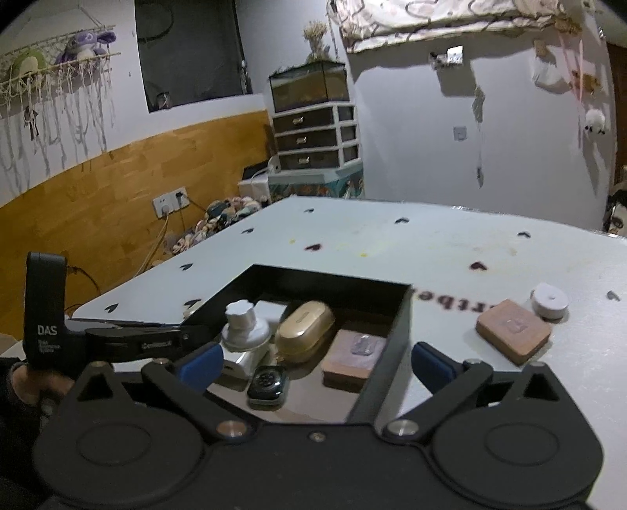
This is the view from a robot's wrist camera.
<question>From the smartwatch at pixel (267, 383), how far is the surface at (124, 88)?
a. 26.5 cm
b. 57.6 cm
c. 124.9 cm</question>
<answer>c. 124.9 cm</answer>
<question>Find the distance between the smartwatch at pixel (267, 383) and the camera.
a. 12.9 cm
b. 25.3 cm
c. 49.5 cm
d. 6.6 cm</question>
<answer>b. 25.3 cm</answer>
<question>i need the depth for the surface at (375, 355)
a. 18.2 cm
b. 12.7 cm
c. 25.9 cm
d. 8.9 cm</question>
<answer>c. 25.9 cm</answer>
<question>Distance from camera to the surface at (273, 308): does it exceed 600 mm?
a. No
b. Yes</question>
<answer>a. No</answer>
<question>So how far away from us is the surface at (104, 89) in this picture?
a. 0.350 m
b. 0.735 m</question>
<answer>b. 0.735 m</answer>
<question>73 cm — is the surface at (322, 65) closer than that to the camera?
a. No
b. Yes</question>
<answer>a. No</answer>
